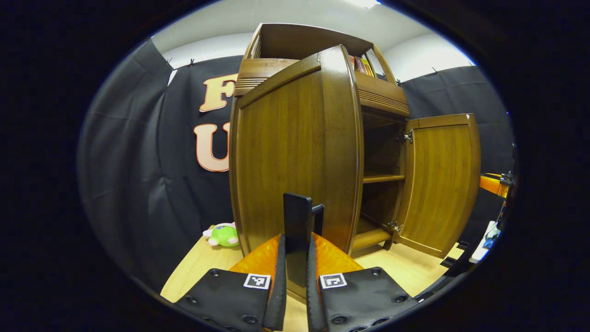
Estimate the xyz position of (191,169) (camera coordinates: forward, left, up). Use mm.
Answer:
(751, 630, -12)

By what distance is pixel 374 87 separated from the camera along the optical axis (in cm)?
35.3

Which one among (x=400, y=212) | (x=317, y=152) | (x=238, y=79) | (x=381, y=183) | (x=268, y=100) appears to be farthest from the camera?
(x=381, y=183)

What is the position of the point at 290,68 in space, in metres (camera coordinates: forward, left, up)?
(0.174, 0.005, 0.168)

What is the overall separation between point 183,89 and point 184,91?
2.3 centimetres

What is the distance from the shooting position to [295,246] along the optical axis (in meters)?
0.114

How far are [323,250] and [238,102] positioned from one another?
0.357m

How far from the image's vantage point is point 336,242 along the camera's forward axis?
130 mm

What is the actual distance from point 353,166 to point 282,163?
107 millimetres

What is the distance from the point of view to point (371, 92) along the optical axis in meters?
0.351

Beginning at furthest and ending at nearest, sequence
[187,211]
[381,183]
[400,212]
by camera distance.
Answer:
[187,211]
[381,183]
[400,212]

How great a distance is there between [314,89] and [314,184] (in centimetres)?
12.7

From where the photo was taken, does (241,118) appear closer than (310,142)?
No

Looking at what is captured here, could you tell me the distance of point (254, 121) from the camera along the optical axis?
25.9 cm

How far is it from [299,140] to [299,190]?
0.068 m

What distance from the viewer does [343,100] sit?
121 millimetres

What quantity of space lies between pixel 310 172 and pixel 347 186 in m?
0.050

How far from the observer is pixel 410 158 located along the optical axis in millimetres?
394

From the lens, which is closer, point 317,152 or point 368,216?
point 317,152

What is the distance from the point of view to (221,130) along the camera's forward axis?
0.761m

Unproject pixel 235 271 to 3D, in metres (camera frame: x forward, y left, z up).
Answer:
(0.063, 0.036, -0.072)

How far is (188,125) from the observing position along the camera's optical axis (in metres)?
0.720

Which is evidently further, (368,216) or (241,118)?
(368,216)
